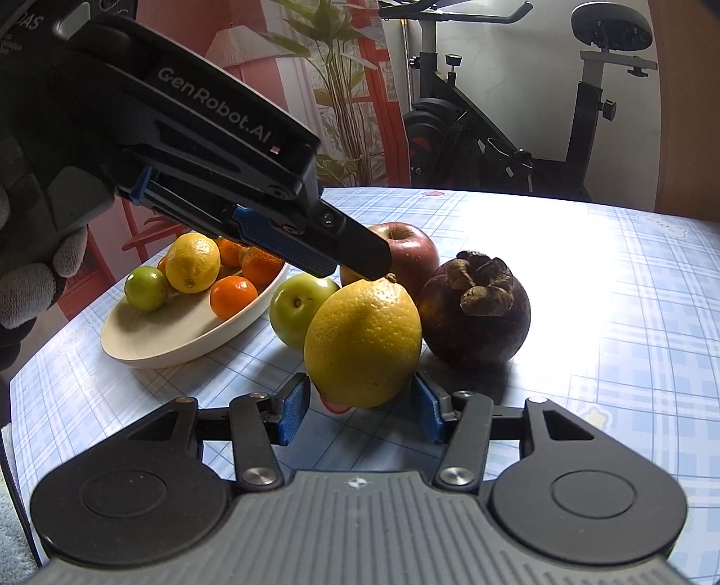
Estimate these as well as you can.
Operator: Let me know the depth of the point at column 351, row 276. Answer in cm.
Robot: 19.5cm
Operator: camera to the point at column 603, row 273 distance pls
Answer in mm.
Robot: 207mm
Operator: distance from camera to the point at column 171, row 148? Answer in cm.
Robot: 7.6cm
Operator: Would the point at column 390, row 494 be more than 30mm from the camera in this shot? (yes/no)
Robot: Yes
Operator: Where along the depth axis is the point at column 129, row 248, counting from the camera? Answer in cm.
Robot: 75.4cm
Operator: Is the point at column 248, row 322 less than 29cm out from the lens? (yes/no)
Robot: Yes
